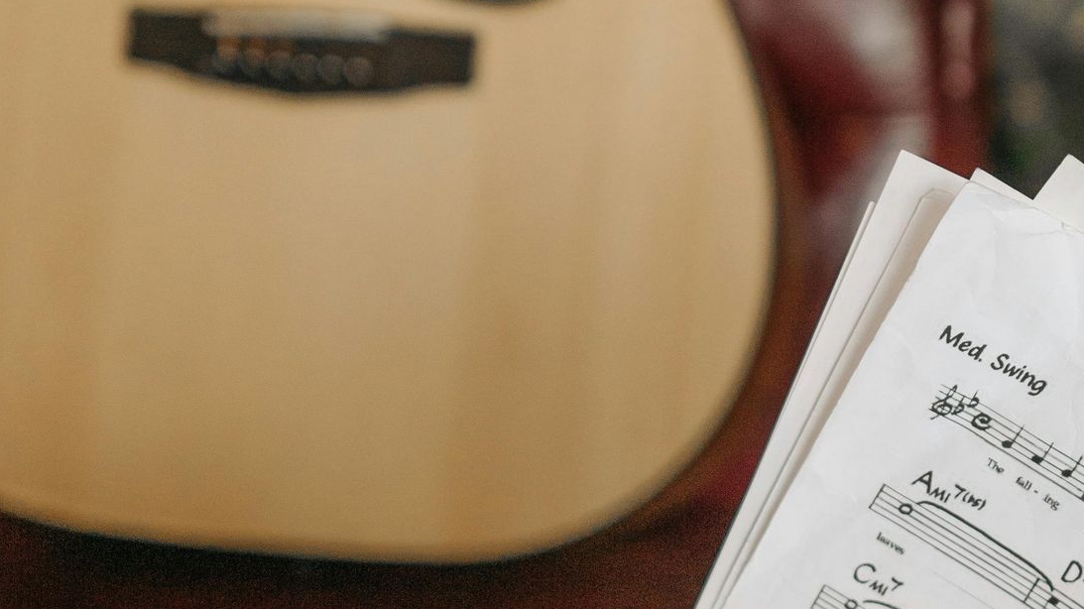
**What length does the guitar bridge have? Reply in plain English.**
16.0 cm end to end.

